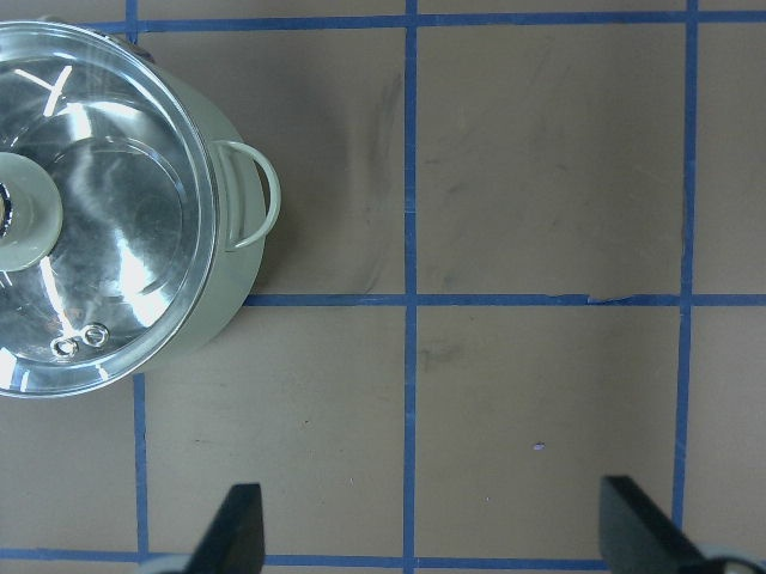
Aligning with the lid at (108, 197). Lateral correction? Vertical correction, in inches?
In its own frame, the gripper should go toward the lid at (108, 197) by 8.2 inches to the left and 3.9 inches up.
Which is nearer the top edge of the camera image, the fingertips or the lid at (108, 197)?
The lid at (108, 197) is closer to the top edge than the fingertips.
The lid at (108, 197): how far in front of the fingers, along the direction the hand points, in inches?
The forward distance from the fingertips along the approach axis to the lid at (108, 197) is 9.4 inches.
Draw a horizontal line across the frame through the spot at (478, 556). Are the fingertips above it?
Yes.
